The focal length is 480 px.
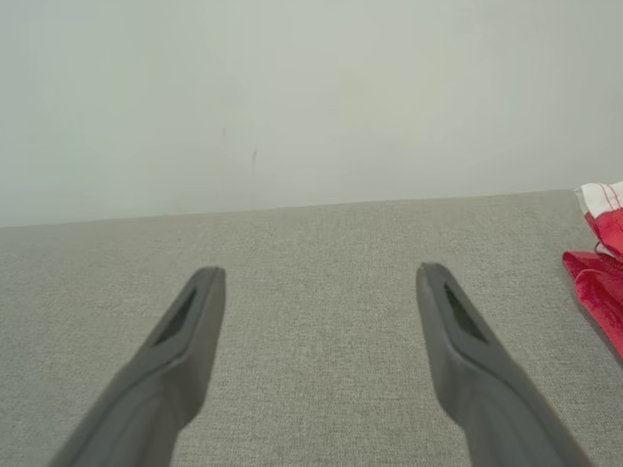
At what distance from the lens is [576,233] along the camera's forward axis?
361 millimetres

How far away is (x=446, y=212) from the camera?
41.8 centimetres

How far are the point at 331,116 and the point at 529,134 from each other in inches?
9.77

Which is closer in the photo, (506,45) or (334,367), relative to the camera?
(334,367)

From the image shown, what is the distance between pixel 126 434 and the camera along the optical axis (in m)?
0.069

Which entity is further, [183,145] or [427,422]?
[183,145]

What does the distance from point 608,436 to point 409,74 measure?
466mm

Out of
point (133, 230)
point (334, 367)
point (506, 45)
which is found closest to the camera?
point (334, 367)

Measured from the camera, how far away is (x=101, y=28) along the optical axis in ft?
1.942

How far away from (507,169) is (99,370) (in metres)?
0.531

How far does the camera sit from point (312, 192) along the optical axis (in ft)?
2.157

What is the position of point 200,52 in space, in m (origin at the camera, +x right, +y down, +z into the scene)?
(-0.131, -0.214, 0.592)

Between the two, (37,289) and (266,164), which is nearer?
(37,289)

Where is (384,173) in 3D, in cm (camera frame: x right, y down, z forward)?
(9.6, -7.9, 63.6)

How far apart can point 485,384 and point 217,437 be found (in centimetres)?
19.0

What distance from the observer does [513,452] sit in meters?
0.065

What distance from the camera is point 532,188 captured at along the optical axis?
623mm

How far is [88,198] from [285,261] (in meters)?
0.446

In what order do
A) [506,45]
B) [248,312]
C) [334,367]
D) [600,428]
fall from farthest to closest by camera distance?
[506,45], [248,312], [334,367], [600,428]

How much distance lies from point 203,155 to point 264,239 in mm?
284

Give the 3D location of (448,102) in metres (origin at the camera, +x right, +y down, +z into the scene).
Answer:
(0.166, -0.159, 0.587)

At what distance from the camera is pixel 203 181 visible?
0.668 m

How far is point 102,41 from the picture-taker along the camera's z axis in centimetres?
59.8
